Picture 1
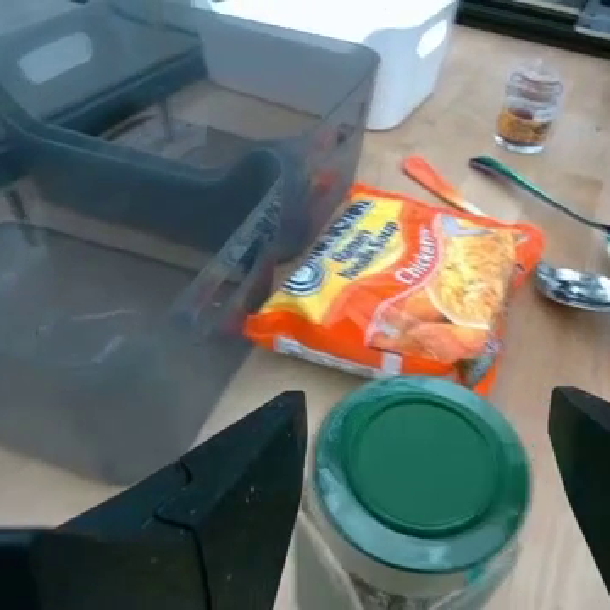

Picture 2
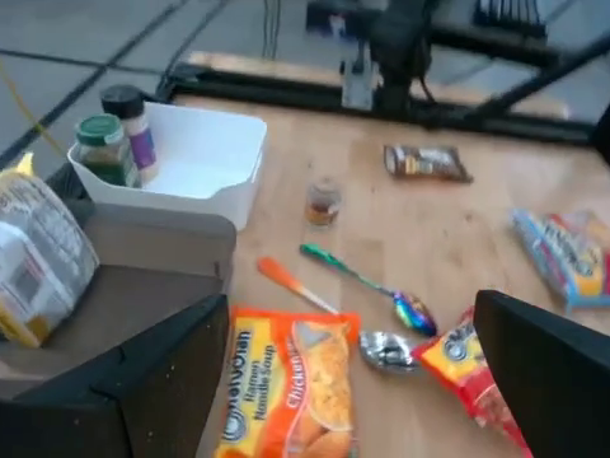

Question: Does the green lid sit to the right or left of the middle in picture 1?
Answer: right

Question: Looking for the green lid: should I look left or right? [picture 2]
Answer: left

